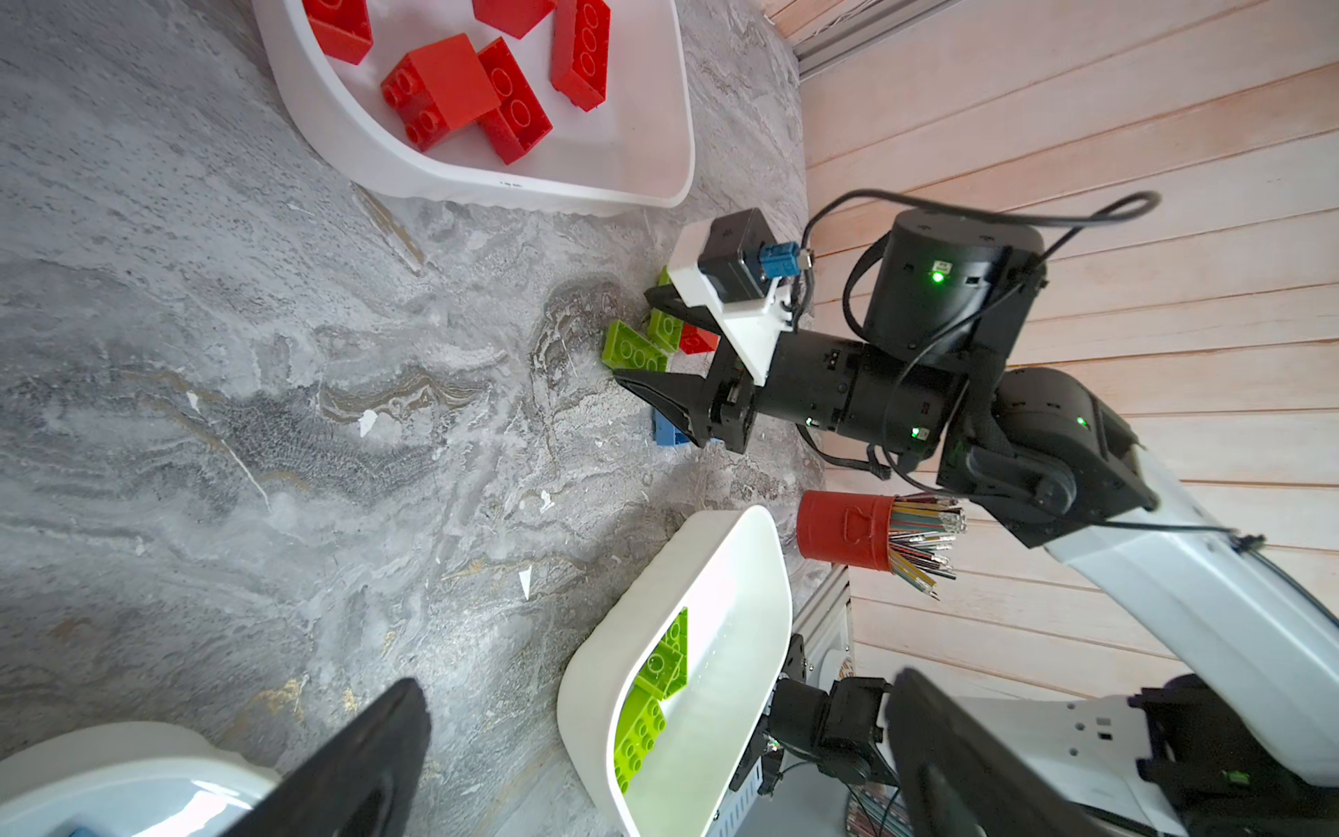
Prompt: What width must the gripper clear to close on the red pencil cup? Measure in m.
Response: Approximately 0.113 m.

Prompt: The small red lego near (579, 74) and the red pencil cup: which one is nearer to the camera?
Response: Closer: the small red lego

